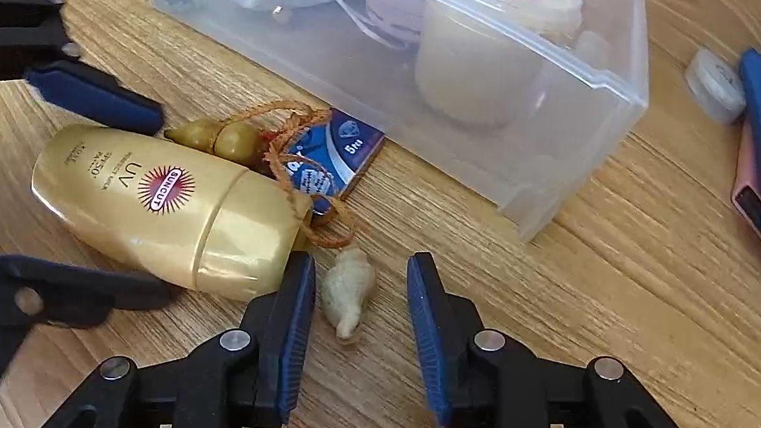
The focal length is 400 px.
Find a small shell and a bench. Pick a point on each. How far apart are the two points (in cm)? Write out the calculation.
Small shell: at (348, 288), depth ~ 12.1 cm
Bench: at (622, 320), depth ~ 12.6 cm
Difference across the image ~ 11.2 cm
Depth difference = 12.6 - 12.1 = 0.5 cm
Distance = sqrt(difference across the image**2 + depth difference**2) = sqrt(11.2**2 + 0.5**2) = 11.2 cm
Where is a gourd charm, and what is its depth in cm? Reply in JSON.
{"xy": [218, 137], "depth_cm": 13.8}
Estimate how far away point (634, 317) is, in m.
0.13
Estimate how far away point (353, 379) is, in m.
0.11
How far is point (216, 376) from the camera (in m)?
0.06
